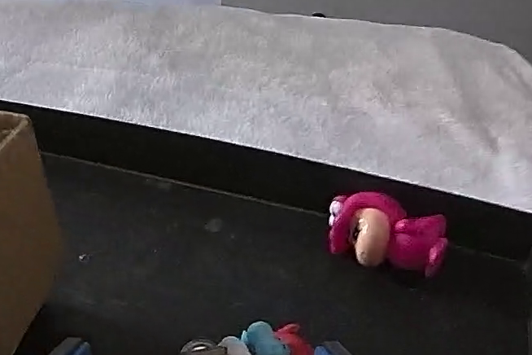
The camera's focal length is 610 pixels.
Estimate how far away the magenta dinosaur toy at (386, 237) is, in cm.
31.0
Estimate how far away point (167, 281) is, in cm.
29.7
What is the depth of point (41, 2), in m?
0.60
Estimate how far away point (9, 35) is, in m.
0.55
